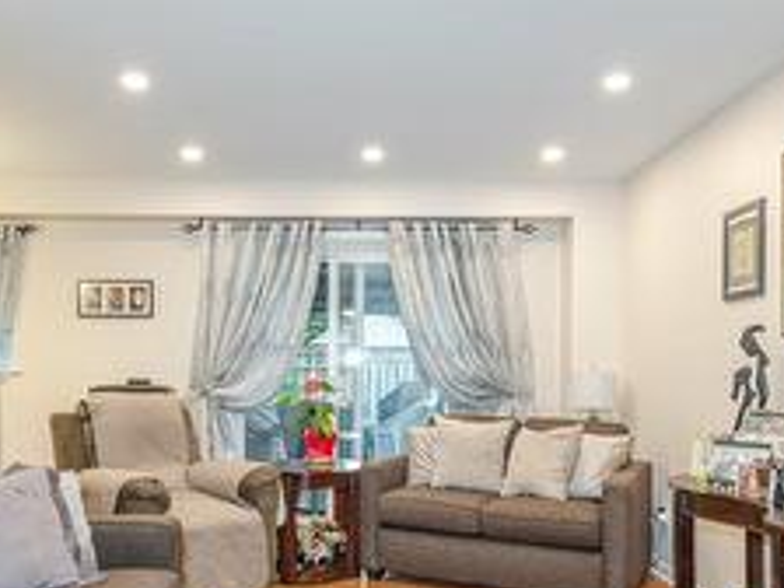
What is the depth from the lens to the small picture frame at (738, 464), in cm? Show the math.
Edges: (703, 459), (773, 459)
Actual size across the line of sight ≈ 26.9 cm
Apparent size = 773 − 703 = 70 px
Focal length ≈ 740 px
Distance = focal length × actual size / apparent size = 740 × 26.9 / 70 = 284.4 cm
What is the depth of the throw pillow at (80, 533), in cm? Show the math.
Edges: (64, 470), (89, 583)
Actual size across the line of sight ≈ 38.2 cm
Apparent size = √((89 − 64)² + (583 − 470)²) = 116 px
Distance = focal length × actual size / apparent size = 740 × 38.2 / 116 = 243.7 cm
